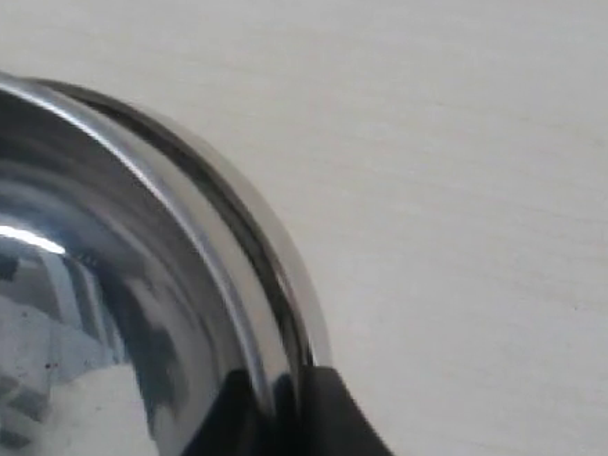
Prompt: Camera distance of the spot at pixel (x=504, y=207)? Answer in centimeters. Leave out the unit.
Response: 18.1

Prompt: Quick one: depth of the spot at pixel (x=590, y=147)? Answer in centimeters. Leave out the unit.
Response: 17.5

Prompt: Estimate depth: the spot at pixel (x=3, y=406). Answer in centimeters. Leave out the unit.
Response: 14.2

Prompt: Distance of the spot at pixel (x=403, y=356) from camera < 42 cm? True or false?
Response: true

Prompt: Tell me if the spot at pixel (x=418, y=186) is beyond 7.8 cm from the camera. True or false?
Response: true

